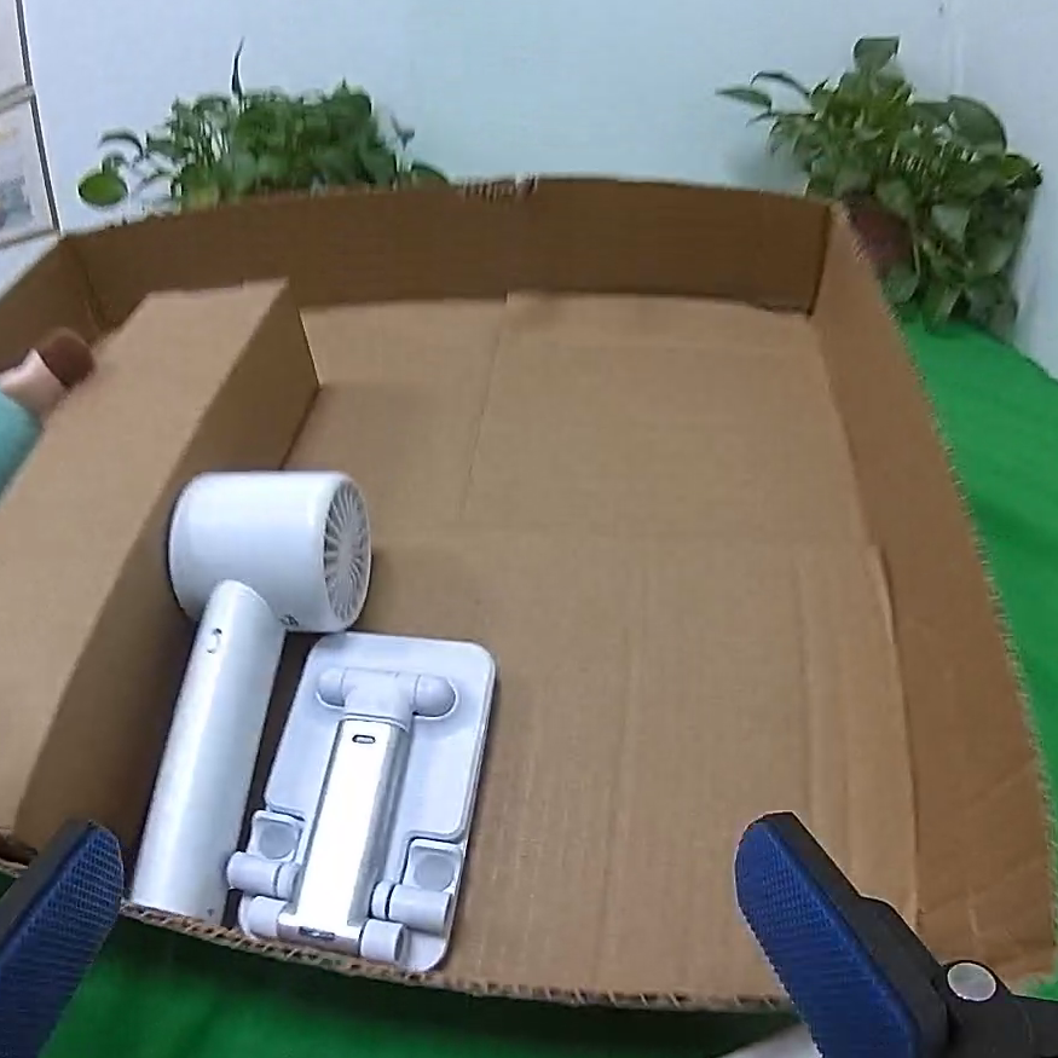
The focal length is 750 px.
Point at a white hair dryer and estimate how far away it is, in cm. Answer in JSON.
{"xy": [243, 686], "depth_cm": 20.6}
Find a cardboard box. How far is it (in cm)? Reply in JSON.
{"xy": [884, 541], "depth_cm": 23.1}
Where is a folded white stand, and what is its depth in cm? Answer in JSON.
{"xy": [375, 792], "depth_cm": 18.8}
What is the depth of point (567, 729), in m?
0.215
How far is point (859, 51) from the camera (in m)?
0.778
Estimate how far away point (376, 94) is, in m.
1.076
